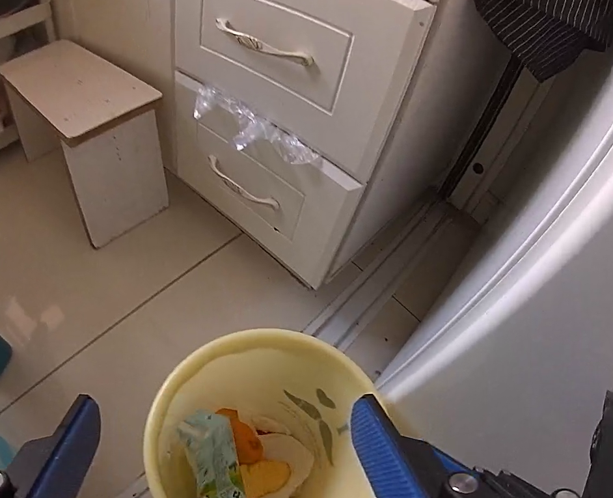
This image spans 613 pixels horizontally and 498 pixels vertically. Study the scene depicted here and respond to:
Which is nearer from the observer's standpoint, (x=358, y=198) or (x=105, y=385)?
(x=358, y=198)

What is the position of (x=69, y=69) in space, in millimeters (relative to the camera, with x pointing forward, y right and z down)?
(579, -401, -341)

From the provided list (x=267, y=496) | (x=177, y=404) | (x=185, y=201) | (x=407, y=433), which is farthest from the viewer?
(x=185, y=201)

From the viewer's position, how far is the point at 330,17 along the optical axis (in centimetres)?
34.6

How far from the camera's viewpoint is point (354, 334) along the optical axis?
689 millimetres

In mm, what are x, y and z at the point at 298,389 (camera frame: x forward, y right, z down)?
(438, -6, 159)

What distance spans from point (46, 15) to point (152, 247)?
586mm

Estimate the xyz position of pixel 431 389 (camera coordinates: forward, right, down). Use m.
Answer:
(0.322, 0.113, 0.117)

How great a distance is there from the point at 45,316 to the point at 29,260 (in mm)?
131

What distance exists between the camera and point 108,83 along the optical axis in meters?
0.564

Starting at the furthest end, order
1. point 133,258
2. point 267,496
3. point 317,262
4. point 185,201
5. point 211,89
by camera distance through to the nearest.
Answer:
point 185,201, point 133,258, point 317,262, point 211,89, point 267,496

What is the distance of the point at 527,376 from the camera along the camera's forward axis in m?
0.245

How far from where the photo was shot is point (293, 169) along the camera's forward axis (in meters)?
0.500

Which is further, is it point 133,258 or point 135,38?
point 133,258

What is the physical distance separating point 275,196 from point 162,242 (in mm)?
276

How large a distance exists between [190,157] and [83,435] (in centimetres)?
60.3

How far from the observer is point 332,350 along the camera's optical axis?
0.364 metres

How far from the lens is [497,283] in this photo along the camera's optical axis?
11.26 inches

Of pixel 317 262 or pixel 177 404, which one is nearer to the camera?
pixel 177 404

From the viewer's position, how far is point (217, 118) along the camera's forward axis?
1.748 ft

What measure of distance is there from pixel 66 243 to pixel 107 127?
276mm

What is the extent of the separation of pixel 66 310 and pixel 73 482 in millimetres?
614

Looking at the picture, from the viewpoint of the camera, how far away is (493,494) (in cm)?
7.0
